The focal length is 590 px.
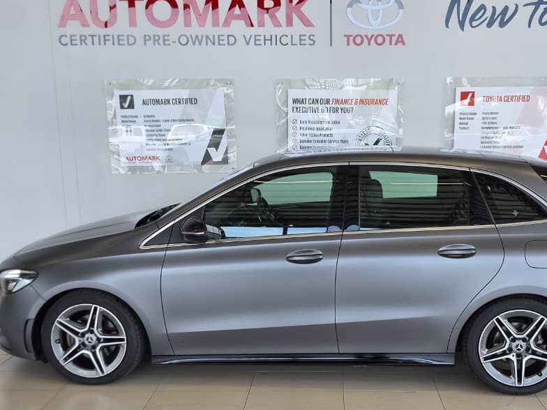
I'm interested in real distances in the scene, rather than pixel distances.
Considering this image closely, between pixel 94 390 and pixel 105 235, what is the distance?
42.0 inches

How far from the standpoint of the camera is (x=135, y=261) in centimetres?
398

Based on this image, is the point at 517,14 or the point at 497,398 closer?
the point at 497,398

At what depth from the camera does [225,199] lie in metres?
4.01

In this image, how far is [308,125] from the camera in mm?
6789

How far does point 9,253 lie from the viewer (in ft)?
24.3

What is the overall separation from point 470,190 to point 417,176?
1.18 feet

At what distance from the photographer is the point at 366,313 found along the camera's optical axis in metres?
3.78

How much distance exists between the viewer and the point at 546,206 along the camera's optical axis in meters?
3.74

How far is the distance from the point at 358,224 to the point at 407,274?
0.45 meters

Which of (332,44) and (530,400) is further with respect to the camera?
(332,44)

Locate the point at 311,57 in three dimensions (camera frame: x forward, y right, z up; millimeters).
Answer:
(6709, 432, 1657)

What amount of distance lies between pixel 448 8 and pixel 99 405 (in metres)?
5.33

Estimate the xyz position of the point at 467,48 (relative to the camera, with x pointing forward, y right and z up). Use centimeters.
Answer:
(657, 217, 175)

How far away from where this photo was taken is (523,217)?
3.76m

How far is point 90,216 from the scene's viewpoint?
7195mm

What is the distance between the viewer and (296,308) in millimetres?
3833

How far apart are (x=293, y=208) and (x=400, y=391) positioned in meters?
1.45

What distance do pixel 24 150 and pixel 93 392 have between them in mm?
4019

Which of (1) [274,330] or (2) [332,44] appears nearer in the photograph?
(1) [274,330]

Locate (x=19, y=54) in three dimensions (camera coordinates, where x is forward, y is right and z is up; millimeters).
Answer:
(7003, -2879, 1714)
